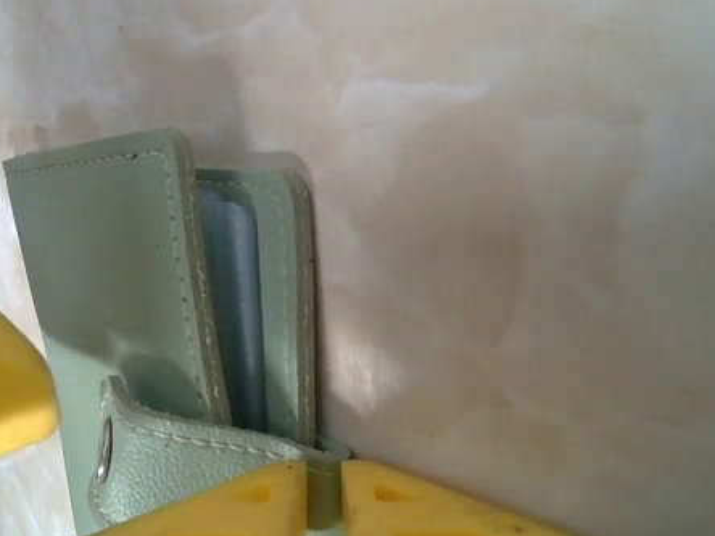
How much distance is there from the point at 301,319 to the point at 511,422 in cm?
3.2

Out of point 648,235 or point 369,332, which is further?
point 369,332

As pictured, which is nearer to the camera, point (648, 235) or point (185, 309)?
point (648, 235)

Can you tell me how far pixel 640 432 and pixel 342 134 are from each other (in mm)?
48

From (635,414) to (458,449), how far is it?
24 mm

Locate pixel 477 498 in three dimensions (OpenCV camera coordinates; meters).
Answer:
(0.015, 0.028, 0.079)

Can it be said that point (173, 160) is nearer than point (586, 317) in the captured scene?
No

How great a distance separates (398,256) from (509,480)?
0.097 feet

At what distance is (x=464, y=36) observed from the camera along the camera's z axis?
0.07 meters

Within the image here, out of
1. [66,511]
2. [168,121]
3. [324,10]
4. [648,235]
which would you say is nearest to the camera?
[648,235]

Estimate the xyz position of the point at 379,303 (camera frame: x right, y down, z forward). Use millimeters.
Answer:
(3, 5, 84)

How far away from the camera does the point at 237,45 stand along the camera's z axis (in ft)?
0.30

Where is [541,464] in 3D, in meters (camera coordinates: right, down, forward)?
(0.020, 0.022, 0.072)

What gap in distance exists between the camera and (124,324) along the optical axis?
4.15 inches

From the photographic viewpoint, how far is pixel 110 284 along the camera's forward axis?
106 mm

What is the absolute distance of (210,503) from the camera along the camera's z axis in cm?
7.6

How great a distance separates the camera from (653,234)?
0.06m

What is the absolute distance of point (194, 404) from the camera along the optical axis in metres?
0.10

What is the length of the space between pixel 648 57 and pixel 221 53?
63mm

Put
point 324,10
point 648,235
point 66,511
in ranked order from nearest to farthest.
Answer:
point 648,235 → point 324,10 → point 66,511

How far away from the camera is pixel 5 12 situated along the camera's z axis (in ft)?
0.50

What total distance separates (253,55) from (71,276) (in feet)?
0.18

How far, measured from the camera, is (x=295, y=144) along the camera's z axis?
0.09 m
